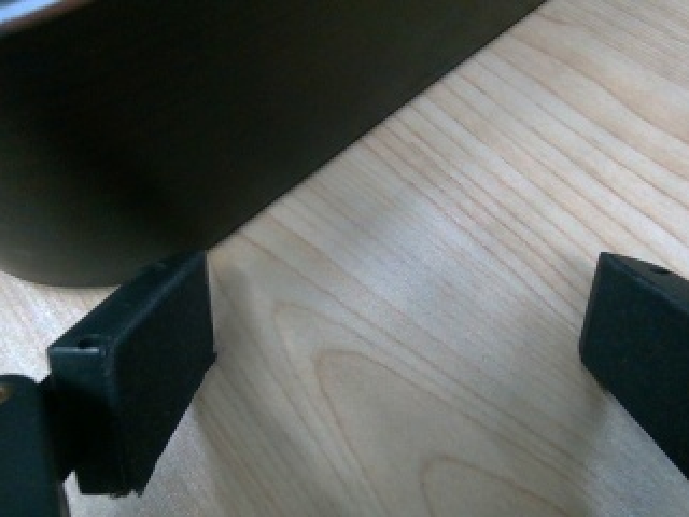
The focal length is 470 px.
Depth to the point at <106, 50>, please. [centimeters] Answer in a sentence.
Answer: The z-distance from the camera to the point at <106, 50> is 6.1 cm.
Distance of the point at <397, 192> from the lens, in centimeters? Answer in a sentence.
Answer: The range from the camera to the point at <397, 192> is 12.0 cm.
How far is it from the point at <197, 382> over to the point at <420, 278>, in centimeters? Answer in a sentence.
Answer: From the point at <197, 382> to the point at <420, 278> it is 5.3 cm.
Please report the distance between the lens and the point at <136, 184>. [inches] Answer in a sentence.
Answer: The point at <136, 184> has a depth from the camera of 3.2 in.
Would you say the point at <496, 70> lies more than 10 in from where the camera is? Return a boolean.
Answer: false
